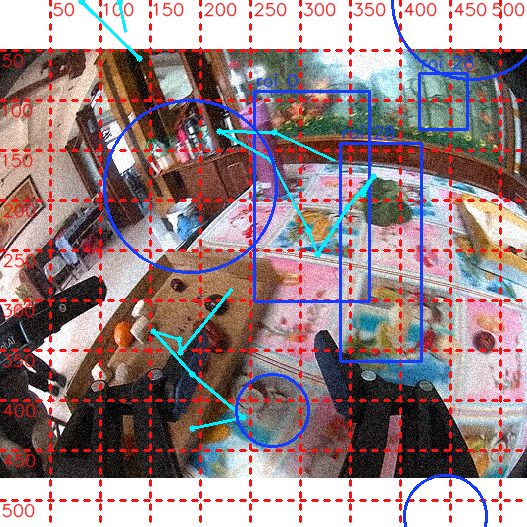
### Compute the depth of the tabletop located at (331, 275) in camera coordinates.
25.4 centimetres.

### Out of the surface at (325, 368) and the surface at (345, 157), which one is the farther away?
The surface at (345, 157).

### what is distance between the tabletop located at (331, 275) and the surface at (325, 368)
17.6 centimetres.

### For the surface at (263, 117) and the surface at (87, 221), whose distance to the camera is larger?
The surface at (87, 221).

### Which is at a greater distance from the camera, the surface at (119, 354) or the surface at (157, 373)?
The surface at (119, 354).

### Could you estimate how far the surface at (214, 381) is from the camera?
15.4 centimetres.

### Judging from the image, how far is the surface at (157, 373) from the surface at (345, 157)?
130.8 centimetres.

